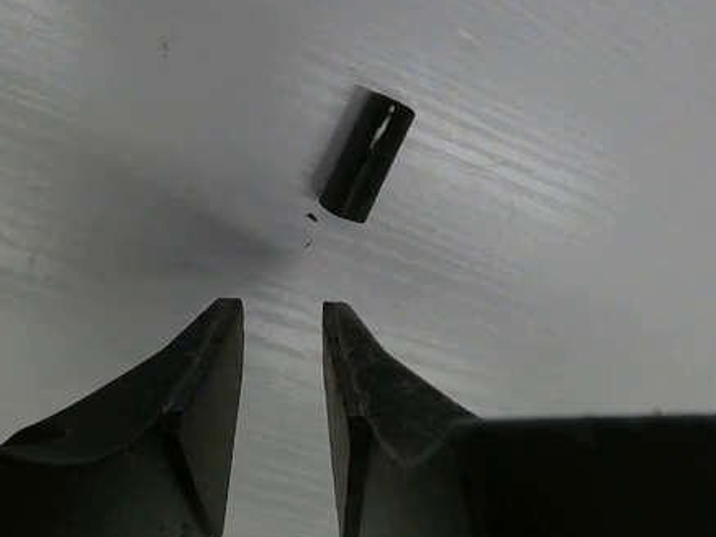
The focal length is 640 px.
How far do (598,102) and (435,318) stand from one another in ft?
0.236

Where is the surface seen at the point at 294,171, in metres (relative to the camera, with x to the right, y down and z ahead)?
(-0.016, -0.024, 0.155)

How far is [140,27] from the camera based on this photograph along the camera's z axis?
5.24 inches

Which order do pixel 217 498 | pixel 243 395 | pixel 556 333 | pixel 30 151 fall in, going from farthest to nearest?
1. pixel 556 333
2. pixel 243 395
3. pixel 30 151
4. pixel 217 498

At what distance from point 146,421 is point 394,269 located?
0.103 meters

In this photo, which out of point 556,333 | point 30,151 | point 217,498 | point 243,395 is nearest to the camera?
point 217,498

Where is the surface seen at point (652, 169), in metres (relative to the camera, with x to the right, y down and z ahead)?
(0.082, -0.028, 0.184)

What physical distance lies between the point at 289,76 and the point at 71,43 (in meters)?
0.048

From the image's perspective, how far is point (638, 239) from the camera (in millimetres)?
192

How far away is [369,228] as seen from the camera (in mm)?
166

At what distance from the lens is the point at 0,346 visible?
0.490ft

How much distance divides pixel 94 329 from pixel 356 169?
0.249 ft

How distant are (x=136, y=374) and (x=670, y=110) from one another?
0.157 meters

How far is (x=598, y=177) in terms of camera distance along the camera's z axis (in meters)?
0.180

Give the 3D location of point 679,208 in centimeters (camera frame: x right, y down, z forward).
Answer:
(9.3, -1.8, 19.2)

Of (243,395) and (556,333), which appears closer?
(243,395)

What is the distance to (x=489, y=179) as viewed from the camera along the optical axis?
171mm

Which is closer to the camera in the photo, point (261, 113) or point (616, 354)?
point (261, 113)

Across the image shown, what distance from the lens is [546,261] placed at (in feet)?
0.609

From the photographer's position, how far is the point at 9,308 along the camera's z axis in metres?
0.147

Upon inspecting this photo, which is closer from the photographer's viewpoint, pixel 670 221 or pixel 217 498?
pixel 217 498

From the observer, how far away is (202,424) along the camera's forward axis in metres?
0.098

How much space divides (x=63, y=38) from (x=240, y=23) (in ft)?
0.125
